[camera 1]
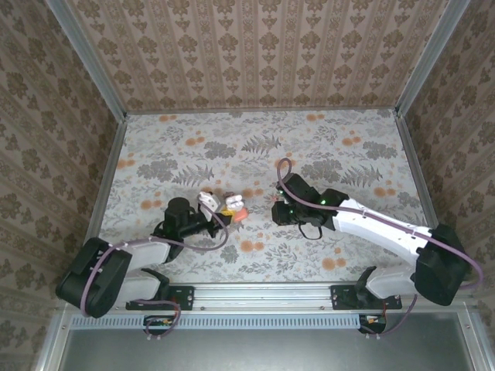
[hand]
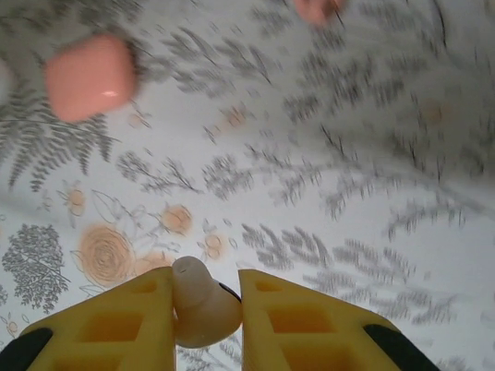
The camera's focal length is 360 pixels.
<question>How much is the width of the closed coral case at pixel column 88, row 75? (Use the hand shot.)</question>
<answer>5.7 cm</answer>
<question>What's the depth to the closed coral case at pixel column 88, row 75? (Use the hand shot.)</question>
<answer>21.2 cm</answer>
